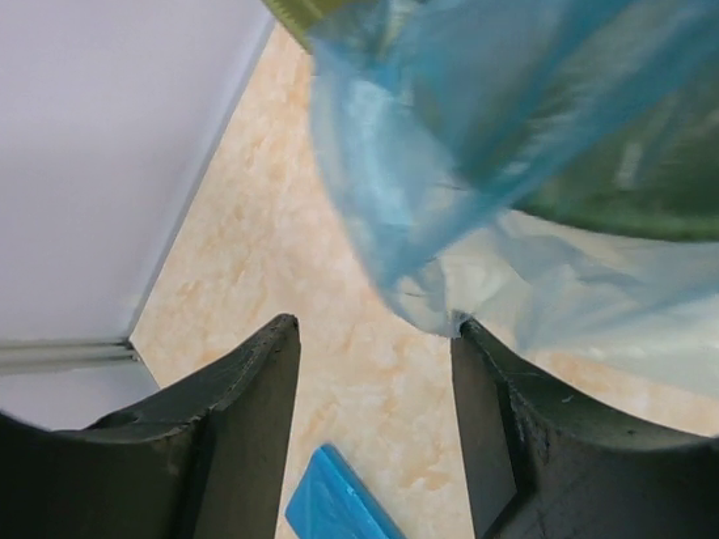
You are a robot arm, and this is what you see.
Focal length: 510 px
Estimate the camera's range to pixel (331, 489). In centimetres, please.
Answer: Estimated at 47.9 cm.
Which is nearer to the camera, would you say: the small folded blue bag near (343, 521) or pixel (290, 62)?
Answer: The nearer one is the small folded blue bag near (343, 521).
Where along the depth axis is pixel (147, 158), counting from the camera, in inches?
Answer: Somewhere near 25.0 in.
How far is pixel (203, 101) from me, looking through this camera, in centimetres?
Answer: Approximately 63.8 cm.
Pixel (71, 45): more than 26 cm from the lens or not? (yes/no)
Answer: yes
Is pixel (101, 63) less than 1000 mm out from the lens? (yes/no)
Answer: yes
